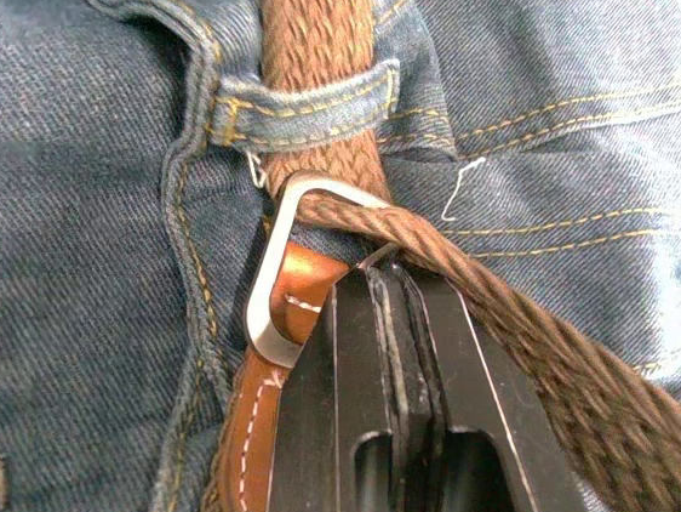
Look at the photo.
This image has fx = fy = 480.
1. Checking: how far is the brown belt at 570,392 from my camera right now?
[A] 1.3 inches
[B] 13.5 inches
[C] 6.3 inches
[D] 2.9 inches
D
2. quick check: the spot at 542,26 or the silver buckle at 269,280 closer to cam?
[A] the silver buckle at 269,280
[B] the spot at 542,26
A
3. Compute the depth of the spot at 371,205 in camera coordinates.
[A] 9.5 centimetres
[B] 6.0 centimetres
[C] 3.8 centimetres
A
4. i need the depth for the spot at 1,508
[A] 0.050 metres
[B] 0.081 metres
B
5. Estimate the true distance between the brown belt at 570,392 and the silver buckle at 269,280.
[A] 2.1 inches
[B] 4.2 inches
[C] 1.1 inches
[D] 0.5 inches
A
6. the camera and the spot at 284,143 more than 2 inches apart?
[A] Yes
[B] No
A
